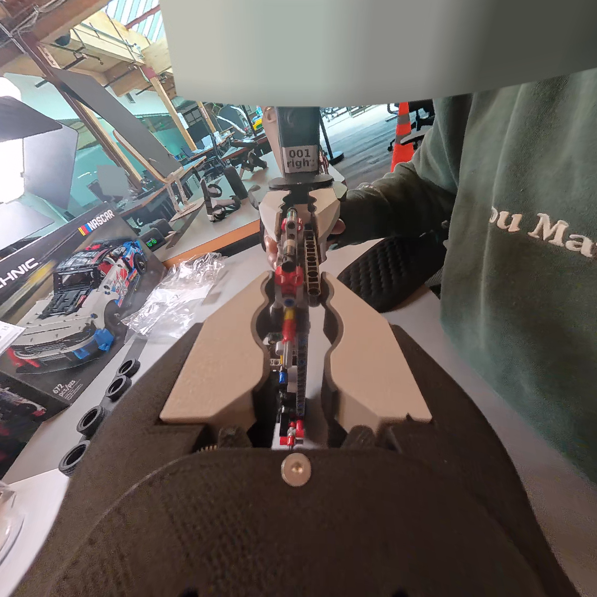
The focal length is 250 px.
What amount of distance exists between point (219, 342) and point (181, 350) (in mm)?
12

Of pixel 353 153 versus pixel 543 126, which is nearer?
pixel 543 126

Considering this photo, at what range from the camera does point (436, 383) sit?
7.3cm

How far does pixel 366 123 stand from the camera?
4536mm

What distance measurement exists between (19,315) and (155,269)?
0.289m

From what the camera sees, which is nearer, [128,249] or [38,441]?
[38,441]

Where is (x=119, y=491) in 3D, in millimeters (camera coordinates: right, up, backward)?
(-36, -39, -50)

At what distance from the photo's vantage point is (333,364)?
0.257ft

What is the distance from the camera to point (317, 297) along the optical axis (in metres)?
0.131

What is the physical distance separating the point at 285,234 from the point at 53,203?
0.716 meters

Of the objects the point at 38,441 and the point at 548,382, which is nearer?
the point at 548,382

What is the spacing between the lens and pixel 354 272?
1.419 feet

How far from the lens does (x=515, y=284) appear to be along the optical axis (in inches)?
7.55

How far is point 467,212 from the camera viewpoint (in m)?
0.249

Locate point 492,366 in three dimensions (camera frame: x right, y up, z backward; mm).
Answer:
(174, -61, -224)

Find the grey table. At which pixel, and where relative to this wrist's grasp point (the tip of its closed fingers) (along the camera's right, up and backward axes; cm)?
(413, 310), offset (16.1, -3.1, -19.8)

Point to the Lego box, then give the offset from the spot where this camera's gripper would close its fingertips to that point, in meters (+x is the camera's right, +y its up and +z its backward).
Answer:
(74, 300), offset (-0.466, -0.019, -0.369)

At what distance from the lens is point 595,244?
5.69 inches

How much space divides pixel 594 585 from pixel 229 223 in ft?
2.778

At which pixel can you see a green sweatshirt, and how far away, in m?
(516,226), 0.188 m
